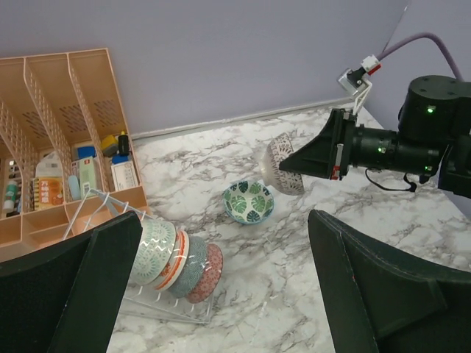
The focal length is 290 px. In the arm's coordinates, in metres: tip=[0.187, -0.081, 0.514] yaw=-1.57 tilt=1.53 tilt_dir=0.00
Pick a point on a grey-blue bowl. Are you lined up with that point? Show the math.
Grey-blue bowl: pixel (190, 276)
Spot straight below the gripper: (207, 350)
Gap right in the picture ≈ -0.037 m
Gap up in the picture ≈ 0.092 m
Picture right, in the arm's axes = (cos(yaw), sin(yaw)) = (cos(-1.57), sin(-1.57)) = (0.001, -1.000)
Picture up, in the arm's axes = (-sin(yaw), cos(yaw)) = (1.000, 0.001)
Move = gap right × picture right + gap up × picture up = -0.037 × (0.001, -1.000) + 0.092 × (1.000, 0.001) = (0.092, 0.037) m
Target = tip + move = (0.187, -0.081) + (0.092, 0.037) = (0.279, -0.044) m
Distance to move = √(0.092² + 0.037²) = 0.099 m
Lined up (within 0.02 m)? 0.099 ≥ 0.02, so no
